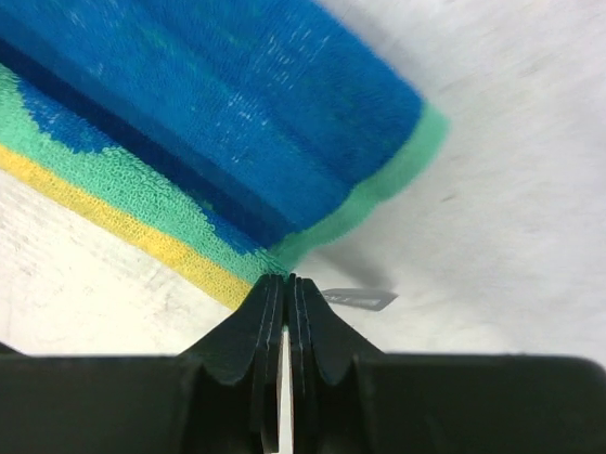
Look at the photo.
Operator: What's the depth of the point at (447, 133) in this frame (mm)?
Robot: about 157 mm
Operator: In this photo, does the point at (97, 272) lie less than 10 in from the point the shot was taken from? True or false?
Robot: true
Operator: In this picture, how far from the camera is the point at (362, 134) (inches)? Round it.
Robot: about 6 in
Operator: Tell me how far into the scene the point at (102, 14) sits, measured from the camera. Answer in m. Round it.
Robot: about 0.13 m
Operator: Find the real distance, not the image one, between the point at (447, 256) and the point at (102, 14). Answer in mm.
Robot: about 158 mm
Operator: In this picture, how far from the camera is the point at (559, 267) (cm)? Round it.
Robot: about 19 cm
